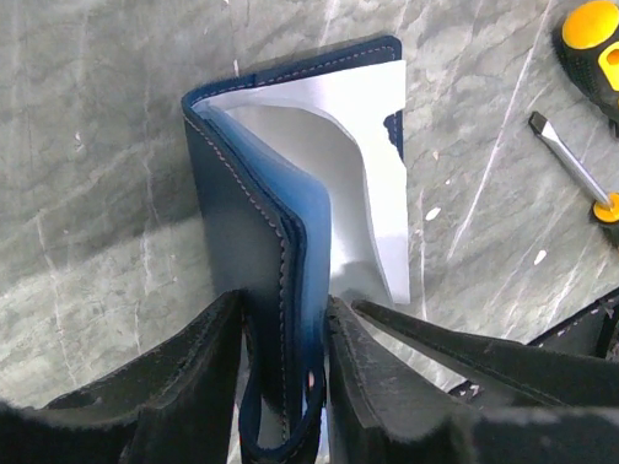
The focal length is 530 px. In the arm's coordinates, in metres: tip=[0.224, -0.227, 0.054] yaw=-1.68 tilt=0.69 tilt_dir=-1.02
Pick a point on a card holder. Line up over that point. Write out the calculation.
Card holder: at (241, 239)
Going straight down, the gripper lands at: (219, 244)
Error right in the picture ~ -0.010 m (measured in the arm's xy plane; from this camera angle, the point appears right of the landing spot)
Error up in the picture ~ 0.022 m
Picture right, in the arm's axes = (cos(yaw), sin(yaw)) = (cos(-1.68), sin(-1.68)) = (-0.109, -0.994)
Picture up, in the arm's axes = (-sin(yaw), cos(yaw)) = (0.994, -0.109)
Move = error right * picture right + error up * picture up = -0.010 * (-0.109, -0.994) + 0.022 * (0.994, -0.109) = (0.023, 0.008) m
Goal = tip + move = (0.224, -0.227) + (0.023, 0.008) = (0.247, -0.219) m
Length of the move = sqrt(0.023**2 + 0.008**2) = 0.024 m
Already lined up (within 0.02 m)? 0.024 >= 0.02, so no
